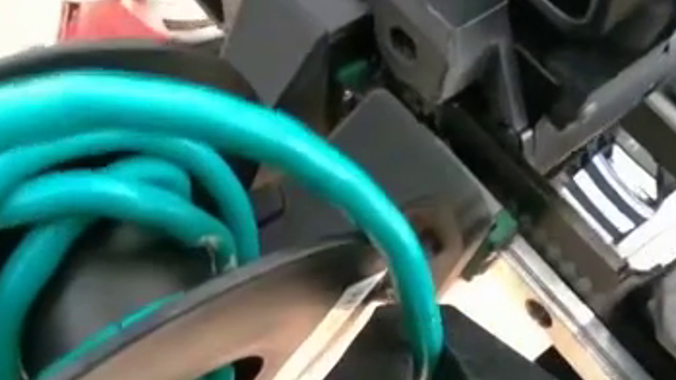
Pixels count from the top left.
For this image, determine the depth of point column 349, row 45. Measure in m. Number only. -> 0.121
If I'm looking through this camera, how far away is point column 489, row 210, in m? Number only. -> 0.104
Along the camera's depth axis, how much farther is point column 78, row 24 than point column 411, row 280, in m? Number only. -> 0.264
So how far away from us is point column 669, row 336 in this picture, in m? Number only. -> 0.089
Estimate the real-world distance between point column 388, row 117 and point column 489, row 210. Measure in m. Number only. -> 0.023
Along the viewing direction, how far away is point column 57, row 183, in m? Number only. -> 0.078
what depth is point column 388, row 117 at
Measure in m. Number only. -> 0.106
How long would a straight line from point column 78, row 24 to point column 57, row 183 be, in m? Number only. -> 0.302
